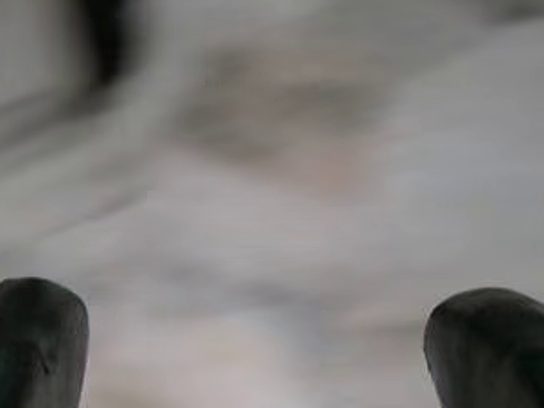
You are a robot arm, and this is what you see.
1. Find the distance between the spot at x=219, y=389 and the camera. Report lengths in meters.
Maybe 0.850m.
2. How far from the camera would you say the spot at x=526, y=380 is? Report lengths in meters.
The spot at x=526, y=380 sits about 0.075m away.
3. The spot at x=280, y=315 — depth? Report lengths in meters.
Its depth is about 0.904m.
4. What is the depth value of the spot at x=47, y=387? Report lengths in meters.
Its depth is about 0.070m.
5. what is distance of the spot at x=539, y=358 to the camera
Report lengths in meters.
0.076m from the camera.
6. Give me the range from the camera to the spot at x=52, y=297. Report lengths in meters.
Estimated at 0.087m.
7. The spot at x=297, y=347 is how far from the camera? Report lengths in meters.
0.879m or so.
